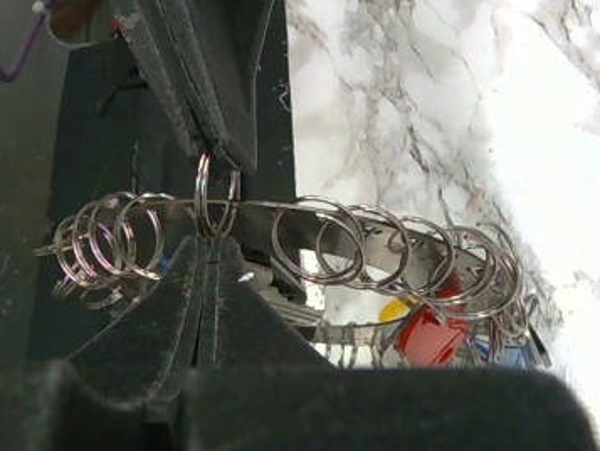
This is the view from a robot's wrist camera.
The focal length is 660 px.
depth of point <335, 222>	16.8 cm
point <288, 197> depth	36.9 cm
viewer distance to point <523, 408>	3.5 cm
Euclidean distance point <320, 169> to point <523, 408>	33.9 cm
